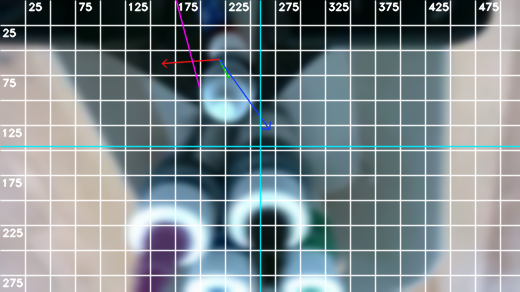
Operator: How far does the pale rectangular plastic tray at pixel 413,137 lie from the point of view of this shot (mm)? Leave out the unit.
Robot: 114
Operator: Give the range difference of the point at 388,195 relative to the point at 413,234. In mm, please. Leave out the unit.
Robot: 22
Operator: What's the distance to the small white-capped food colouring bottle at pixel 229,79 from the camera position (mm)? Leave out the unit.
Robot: 81
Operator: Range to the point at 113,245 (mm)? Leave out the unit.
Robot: 222
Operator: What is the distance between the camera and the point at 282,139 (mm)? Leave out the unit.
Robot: 116
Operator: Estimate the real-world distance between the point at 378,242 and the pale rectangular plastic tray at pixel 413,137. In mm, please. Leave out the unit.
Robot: 64
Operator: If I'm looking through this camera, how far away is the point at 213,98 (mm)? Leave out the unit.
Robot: 81
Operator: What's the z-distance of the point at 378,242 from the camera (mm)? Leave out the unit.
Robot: 143
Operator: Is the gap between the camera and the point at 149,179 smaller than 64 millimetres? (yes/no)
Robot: No.
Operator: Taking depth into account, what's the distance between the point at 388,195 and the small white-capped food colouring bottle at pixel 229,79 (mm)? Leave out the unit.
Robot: 118
